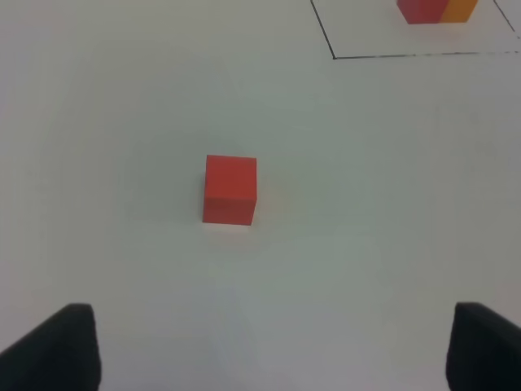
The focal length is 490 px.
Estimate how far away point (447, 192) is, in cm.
45.3
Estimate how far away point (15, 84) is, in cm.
45.4
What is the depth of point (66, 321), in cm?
11.0
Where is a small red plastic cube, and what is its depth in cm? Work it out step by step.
Location: (230, 183)
Edge pixels: (228, 223), (233, 156)
Span in the image = sqrt((233 - 228)^2 + (223 - 156)^2) = 67 px
Physical span: about 5.4 cm
Depth = focal length * physical span / span in the image = 490 * 5.4 / 67 = 39.5 cm
